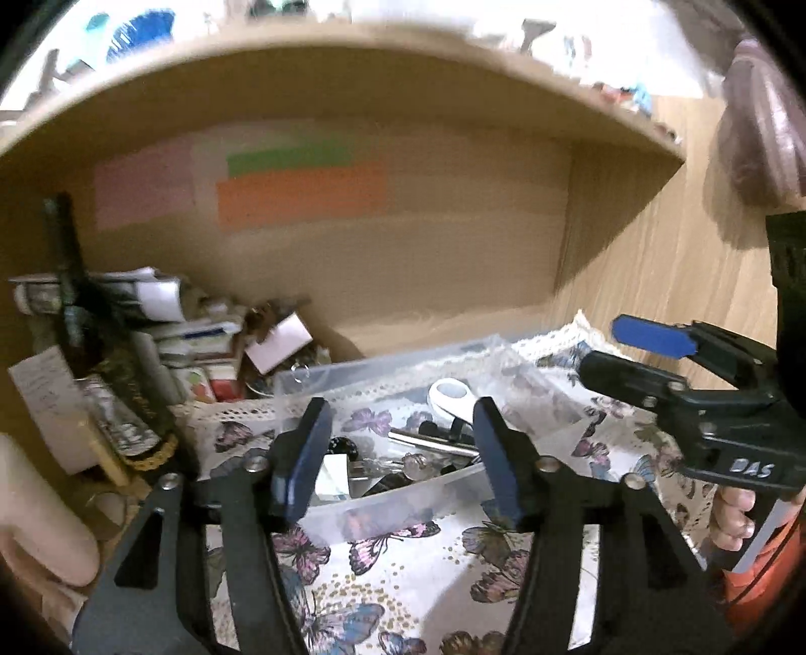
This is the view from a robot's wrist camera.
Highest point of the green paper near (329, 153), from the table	26 cm.
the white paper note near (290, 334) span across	3 cm.
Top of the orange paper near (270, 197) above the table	23 cm.
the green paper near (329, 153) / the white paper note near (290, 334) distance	21 cm.
